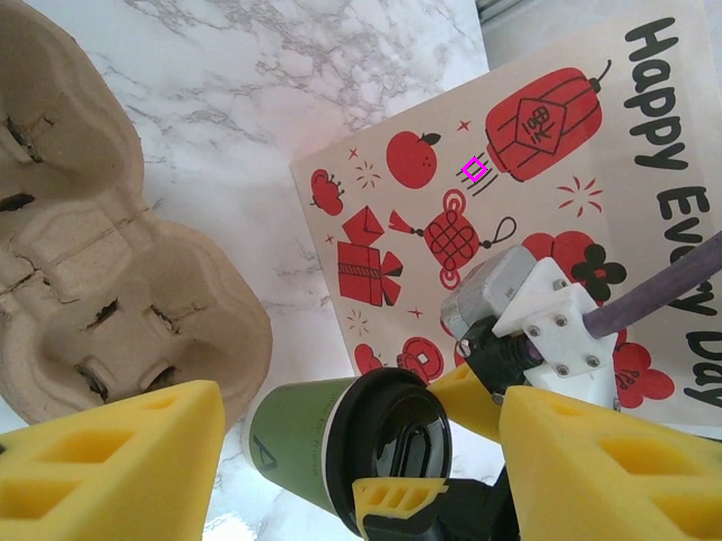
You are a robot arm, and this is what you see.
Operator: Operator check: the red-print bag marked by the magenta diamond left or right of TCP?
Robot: Right
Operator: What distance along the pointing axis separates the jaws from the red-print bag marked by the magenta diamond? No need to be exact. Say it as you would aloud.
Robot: Seven inches
